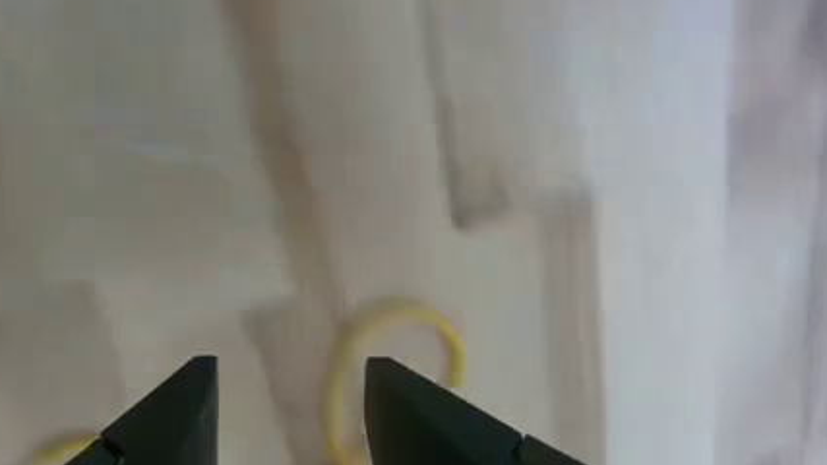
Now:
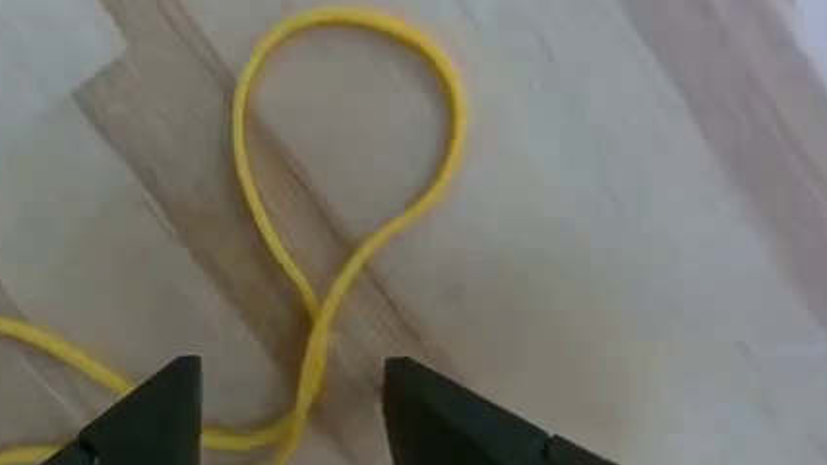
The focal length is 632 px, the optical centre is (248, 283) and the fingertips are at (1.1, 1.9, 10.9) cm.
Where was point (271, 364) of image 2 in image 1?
out of view
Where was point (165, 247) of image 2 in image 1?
[268, 423]
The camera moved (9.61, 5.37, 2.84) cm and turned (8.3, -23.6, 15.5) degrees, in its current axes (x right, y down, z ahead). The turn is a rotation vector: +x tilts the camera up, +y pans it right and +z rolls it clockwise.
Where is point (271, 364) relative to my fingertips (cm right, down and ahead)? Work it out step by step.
Same point in image 1: out of view, so can't triangulate
Depth ~ 11.4 cm
Right of the camera = (x - centre x) * depth / focal length = (271 - 248) * 11.4 / 632 = 0.4 cm
Down from the camera = (y - centre y) * depth / focal length = (364 - 283) * 11.4 / 632 = 1.5 cm
Offset = (right, down, depth) - fingertips = (0.4, 1.5, 11.4) - (1.1, 1.9, 10.9) = (-0.7, -0.4, 0.5) cm
Is that point where the fingertips would close? maybe
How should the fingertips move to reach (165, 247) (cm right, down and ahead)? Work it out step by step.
Same point in image 1: (268, 423)
Lens distortion: small
Without the rotation = (268, 423) rotated by (-8.3, 23.6, -15.5) degrees = (613, 495)
Disparity in x = 613 - 165 = 448 px
Pixels from centre = 613 - 248 = 365 px
Depth = (focal length * move right - pixels from centre * move ahead) / disparity = (632 * 9.61 - 365 * 2.84) / 448 = (6073.52 - 1036.6) / 448 = 5036.92 / 448 = 11.2 cm
Right of the camera = (x - centre x) * depth / focal length = (165 - 248) * 11.2 / 632 = -1.5 cm
Down from the camera = (y - centre y) * depth / focal length = (247 - 283) * 11.2 / 632 = -0.6 cm
Offset = (right, down, depth) - fingertips = (-1.5, -0.6, 11.2) - (1.1, 1.9, 10.9) = (-2.6, -2.5, 0.3) cm
Is that point where the fingertips would close? no
